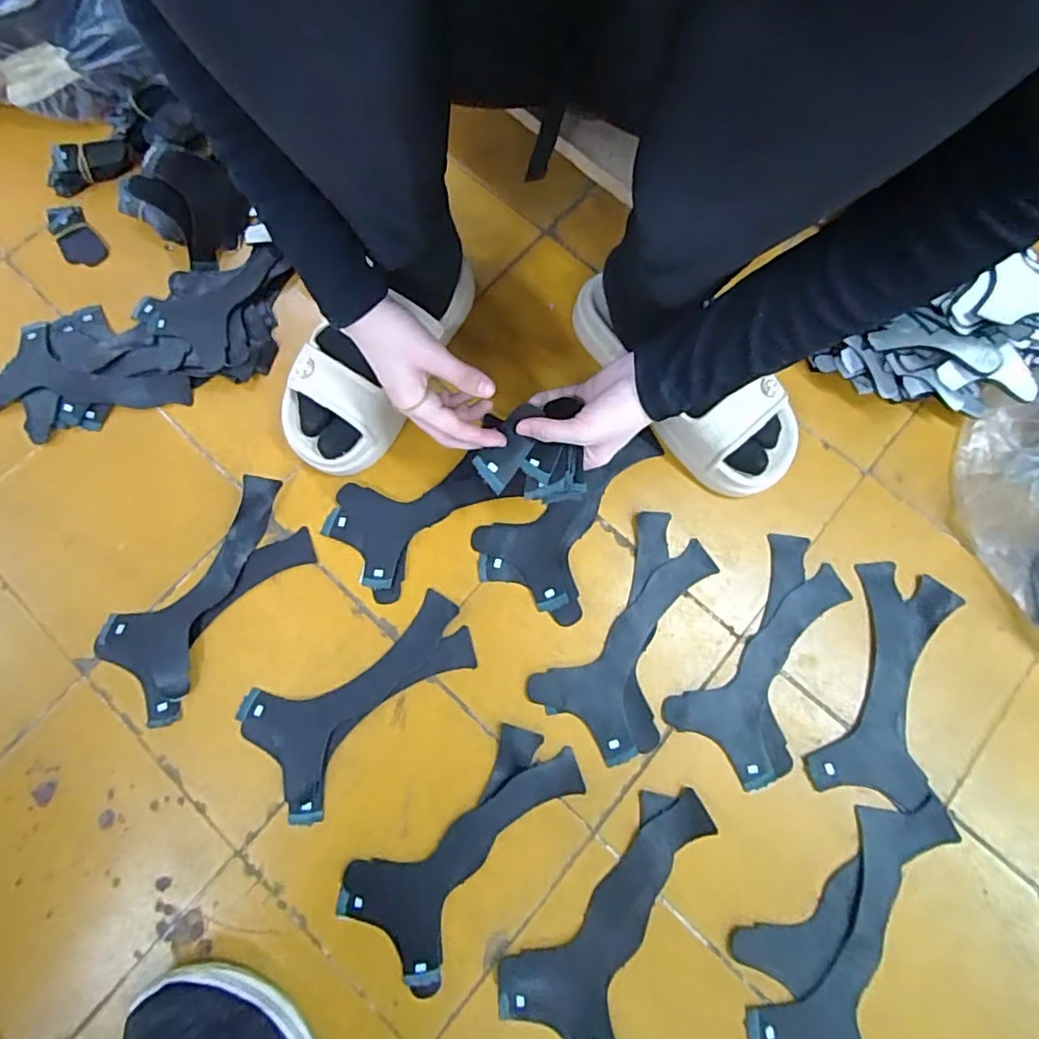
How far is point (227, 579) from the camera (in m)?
0.497
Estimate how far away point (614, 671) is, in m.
0.510
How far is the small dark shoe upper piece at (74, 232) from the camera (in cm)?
62.4
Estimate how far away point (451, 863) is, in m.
0.466
